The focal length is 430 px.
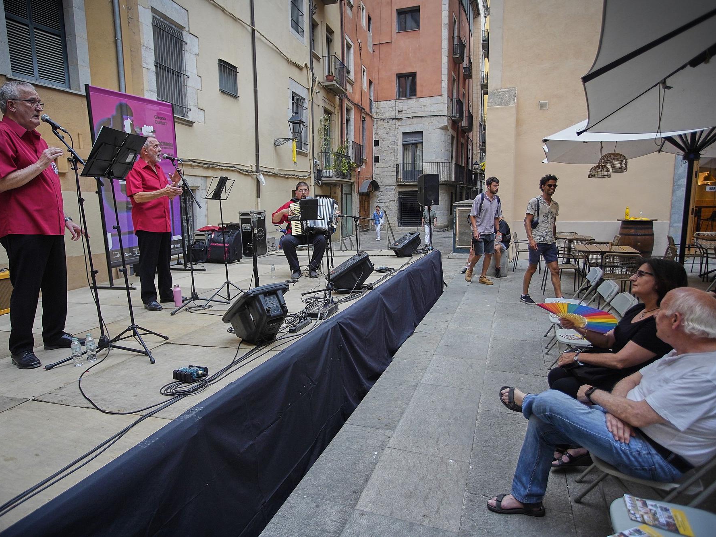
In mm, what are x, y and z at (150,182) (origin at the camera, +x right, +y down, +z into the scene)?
(-2116, -878, 4341)

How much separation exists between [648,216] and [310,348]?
921 centimetres

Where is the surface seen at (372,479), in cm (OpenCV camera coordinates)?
(7, 115, 238)

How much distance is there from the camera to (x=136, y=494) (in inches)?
62.0

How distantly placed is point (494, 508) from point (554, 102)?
9.58m

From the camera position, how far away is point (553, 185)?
18.6ft

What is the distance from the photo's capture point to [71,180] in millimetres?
5931

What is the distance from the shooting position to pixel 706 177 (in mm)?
10632

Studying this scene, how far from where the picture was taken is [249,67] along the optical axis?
10.9 m

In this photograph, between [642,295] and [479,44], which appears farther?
[479,44]

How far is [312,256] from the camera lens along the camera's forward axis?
23.4ft

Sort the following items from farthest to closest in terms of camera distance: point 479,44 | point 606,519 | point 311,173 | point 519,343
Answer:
1. point 479,44
2. point 311,173
3. point 519,343
4. point 606,519

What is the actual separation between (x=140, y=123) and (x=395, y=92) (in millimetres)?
19733

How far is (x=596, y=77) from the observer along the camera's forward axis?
10.7ft

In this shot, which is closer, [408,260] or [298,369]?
[298,369]

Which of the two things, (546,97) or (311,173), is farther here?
(311,173)

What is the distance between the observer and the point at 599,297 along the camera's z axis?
17.2 feet

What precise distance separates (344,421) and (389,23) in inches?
961

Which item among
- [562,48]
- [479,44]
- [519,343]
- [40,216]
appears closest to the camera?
[40,216]

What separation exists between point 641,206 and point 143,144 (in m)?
9.76

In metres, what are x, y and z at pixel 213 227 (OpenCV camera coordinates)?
(-2.97, -0.85, 8.81)

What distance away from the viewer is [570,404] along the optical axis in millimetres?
1970

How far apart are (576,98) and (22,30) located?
9.87 meters
